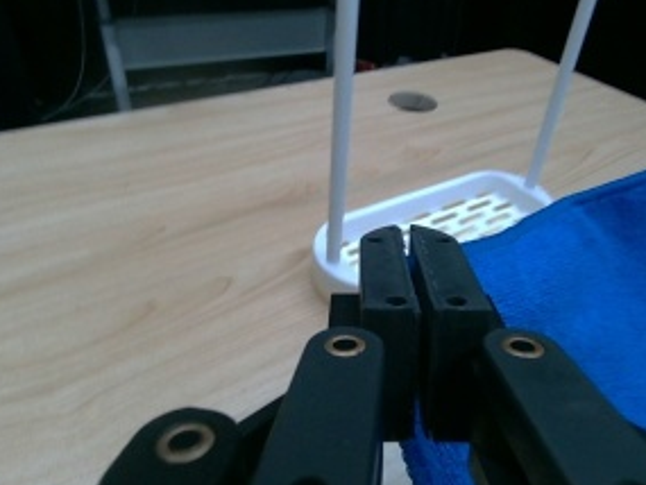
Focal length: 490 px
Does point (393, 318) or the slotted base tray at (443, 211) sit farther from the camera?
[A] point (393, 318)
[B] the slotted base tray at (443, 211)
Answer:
[B]
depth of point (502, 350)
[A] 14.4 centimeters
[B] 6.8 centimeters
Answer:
[B]
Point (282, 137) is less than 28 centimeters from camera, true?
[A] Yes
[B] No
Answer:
[B]
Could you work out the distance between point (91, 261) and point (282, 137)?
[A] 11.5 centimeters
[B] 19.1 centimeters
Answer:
[B]
